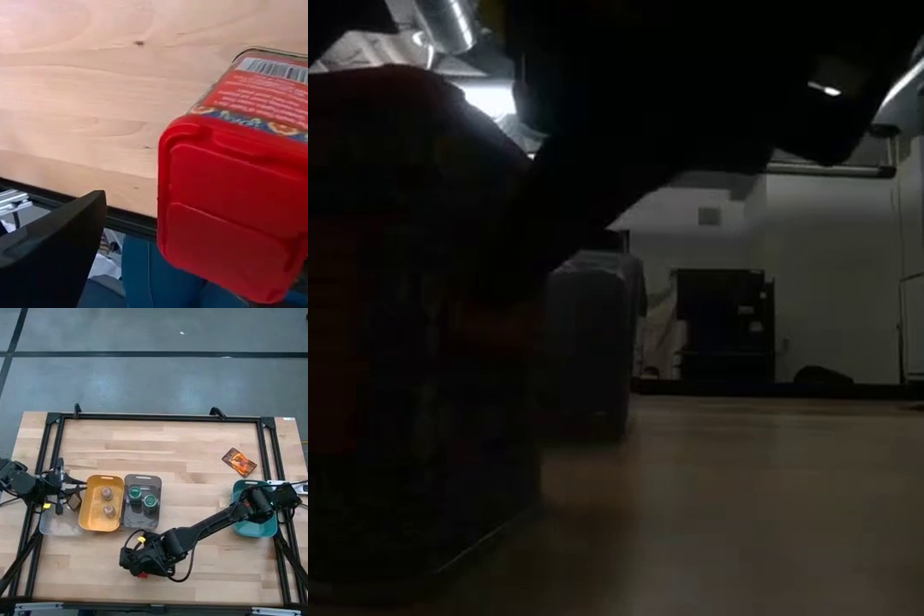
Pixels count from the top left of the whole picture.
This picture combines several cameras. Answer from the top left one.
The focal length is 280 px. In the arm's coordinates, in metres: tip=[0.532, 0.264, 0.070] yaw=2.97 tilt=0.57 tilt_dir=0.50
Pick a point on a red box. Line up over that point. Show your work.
Red box: at (249, 209)
Spot straight below the gripper: (207, 200)
Offset right in the picture: about 0.018 m
Offset up in the picture: about 0.024 m (as if seen from straight overhead; perspective puts the point's pixel below the landing spot)
Picture right, in the arm's axes = (cos(yaw), sin(yaw)) = (cos(2.97), sin(2.97)) = (-0.985, 0.171)
Picture up, in the arm's axes = (-sin(yaw), cos(yaw)) = (-0.171, -0.985)
Move = offset right * picture right + offset up * picture up = 0.018 * (-0.985, 0.171) + 0.024 * (-0.171, -0.985) = (-0.022, -0.021) m
Goal = tip + move = (0.532, 0.264) + (-0.022, -0.021) = (0.510, 0.243) m
Length of the move = sqrt((-0.022)^2 + (-0.021)^2) = 0.030 m
Lined up already (within 0.02 m)? 0.030 >= 0.02, so no
